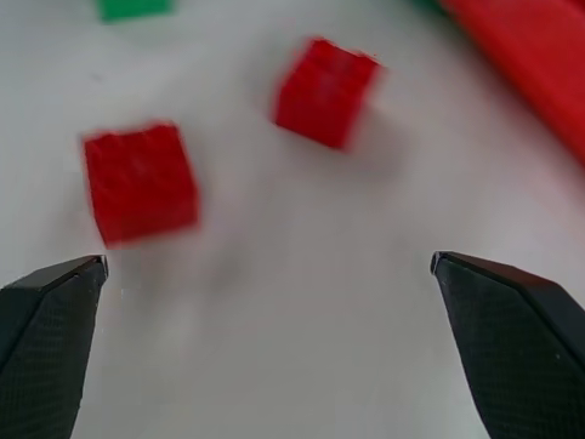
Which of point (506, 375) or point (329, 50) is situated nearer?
point (506, 375)

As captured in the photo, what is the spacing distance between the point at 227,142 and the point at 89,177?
56mm

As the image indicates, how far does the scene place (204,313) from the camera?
0.144 metres

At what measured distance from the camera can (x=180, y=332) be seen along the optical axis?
13.9 cm

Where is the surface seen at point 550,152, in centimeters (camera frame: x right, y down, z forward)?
(10.1, -2.7, 19.8)

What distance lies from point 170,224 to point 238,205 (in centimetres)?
2.6

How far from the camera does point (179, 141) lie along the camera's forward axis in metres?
0.153

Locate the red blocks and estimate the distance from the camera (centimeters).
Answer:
(142,180), 14.4 centimeters

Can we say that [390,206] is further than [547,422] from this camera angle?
Yes

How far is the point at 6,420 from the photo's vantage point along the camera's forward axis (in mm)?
57

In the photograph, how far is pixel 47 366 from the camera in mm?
69

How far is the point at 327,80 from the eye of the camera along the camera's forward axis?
0.180 m

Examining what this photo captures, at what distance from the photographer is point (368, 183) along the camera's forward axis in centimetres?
18.0

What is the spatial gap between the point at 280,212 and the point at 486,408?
0.098 m

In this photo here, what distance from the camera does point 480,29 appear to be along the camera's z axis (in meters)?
0.199

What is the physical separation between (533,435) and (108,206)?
11.7 centimetres

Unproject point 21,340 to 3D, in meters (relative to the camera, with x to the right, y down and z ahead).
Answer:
(-0.037, 0.016, 0.062)
